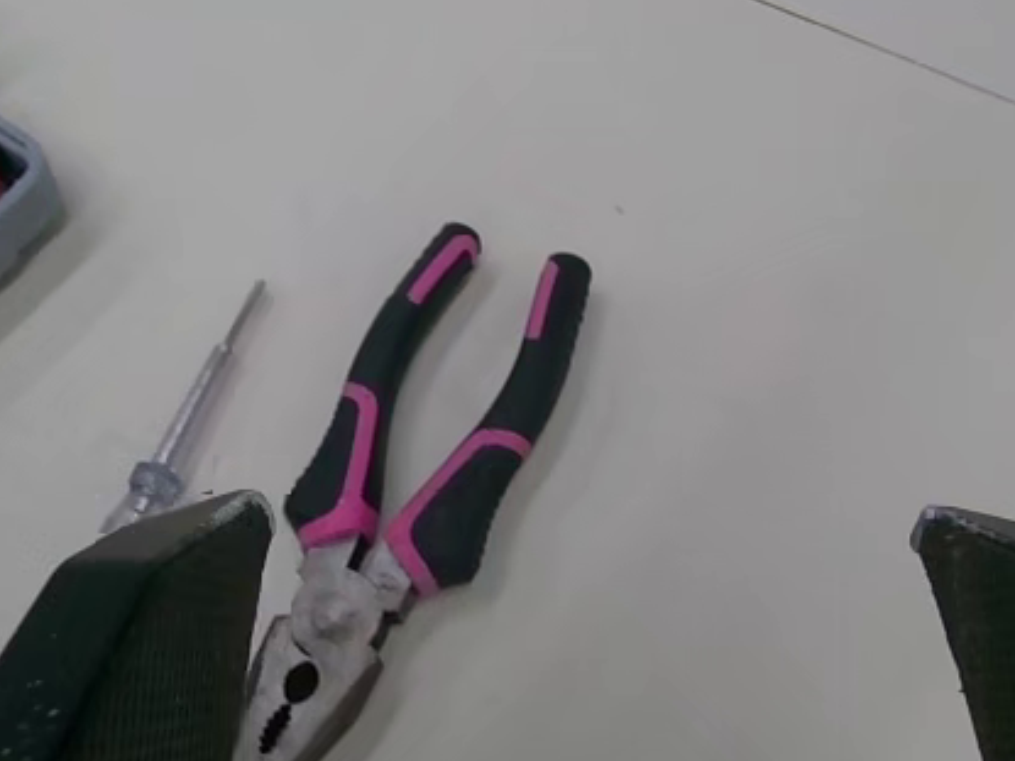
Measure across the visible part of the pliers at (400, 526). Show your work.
Real size: about 4.7 cm
Endpoints: (301, 480), (478, 563)
Size in pixels = sqrt((478 - 301)^2 + (563 - 480)^2) = 195 px
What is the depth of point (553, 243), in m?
0.27
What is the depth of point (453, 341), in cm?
25.5
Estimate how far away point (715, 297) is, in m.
0.26
